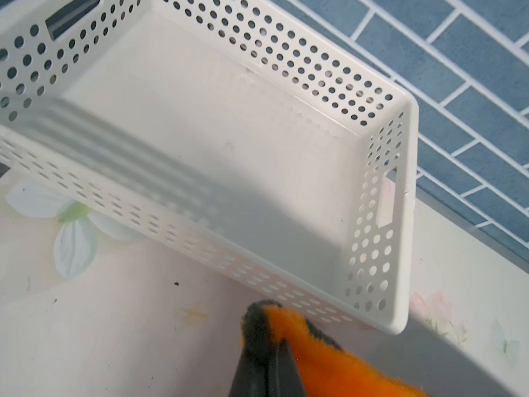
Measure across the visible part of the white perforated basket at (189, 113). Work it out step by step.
Actual size: about 34.2 cm
Edge pixels: (6, 6), (412, 214)
Apparent size = sqrt((412 - 6)^2 + (214 - 6)^2) = 456 px
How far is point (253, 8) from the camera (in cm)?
31.3
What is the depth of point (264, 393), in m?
0.07
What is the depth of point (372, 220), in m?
0.29
